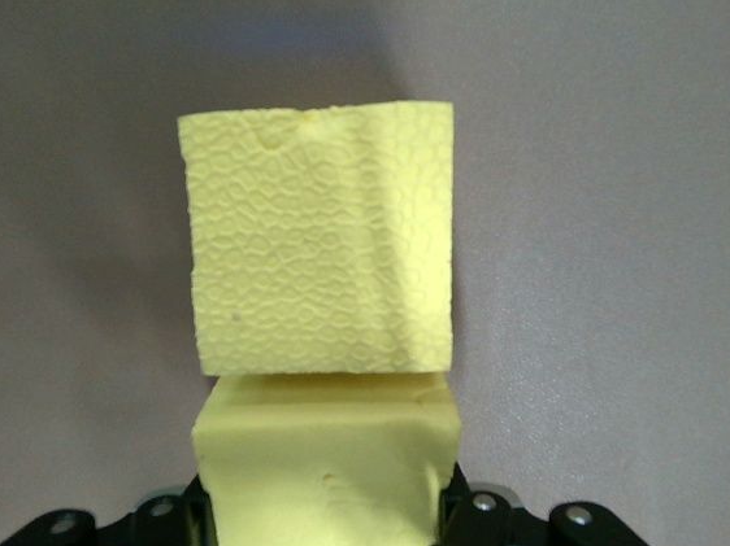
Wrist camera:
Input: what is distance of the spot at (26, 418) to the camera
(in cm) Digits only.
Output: 19.0
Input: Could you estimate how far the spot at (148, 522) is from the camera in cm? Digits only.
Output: 10.8
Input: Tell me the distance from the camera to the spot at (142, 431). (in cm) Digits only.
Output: 18.9
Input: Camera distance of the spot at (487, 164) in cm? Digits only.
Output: 16.5
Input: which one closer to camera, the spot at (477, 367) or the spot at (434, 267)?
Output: spot at (434, 267)
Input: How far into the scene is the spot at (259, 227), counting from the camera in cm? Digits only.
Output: 11.5
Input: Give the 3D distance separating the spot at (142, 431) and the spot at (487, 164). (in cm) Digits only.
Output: 15.8
